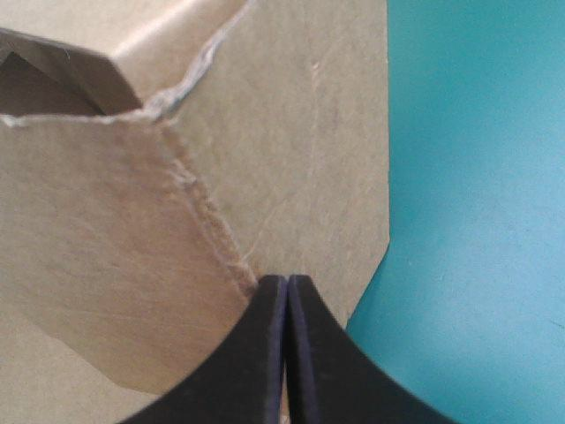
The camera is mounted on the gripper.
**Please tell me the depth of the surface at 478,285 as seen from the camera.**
about 22.7 centimetres

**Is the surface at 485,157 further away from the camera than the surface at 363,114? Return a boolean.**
true

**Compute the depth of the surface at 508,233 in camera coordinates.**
about 23.1 centimetres

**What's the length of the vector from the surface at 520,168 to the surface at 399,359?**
about 12.2 centimetres

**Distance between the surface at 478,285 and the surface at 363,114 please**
about 12.6 centimetres

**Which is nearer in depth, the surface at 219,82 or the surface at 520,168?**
the surface at 219,82

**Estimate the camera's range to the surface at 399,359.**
about 22.8 centimetres

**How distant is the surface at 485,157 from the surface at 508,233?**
about 4.5 centimetres

